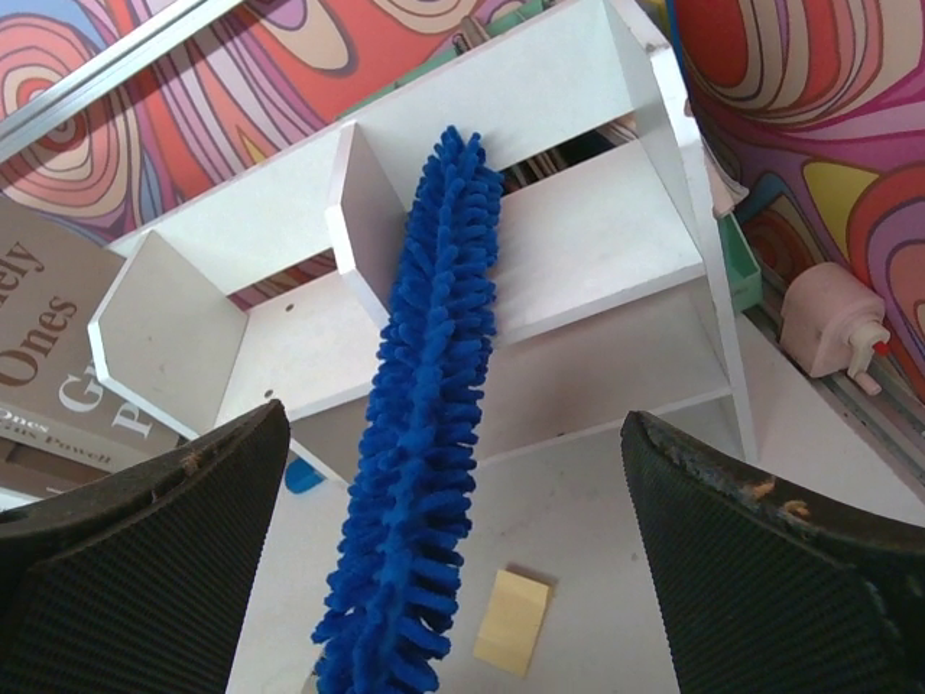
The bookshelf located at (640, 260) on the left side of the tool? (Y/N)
N
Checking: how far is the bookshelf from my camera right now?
0.346 m
